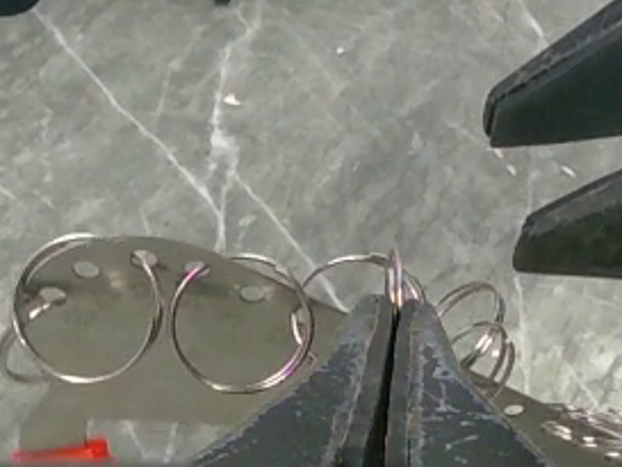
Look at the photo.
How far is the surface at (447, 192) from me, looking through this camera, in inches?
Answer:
The depth is 18.2 in.
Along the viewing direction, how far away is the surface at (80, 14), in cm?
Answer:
Around 53.9 cm.
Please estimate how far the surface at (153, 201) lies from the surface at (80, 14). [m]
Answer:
I'd say 0.153 m.
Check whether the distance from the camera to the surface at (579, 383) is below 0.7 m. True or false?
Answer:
True
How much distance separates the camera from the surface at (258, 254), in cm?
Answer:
The depth is 43.1 cm.
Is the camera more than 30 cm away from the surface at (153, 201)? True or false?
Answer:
True
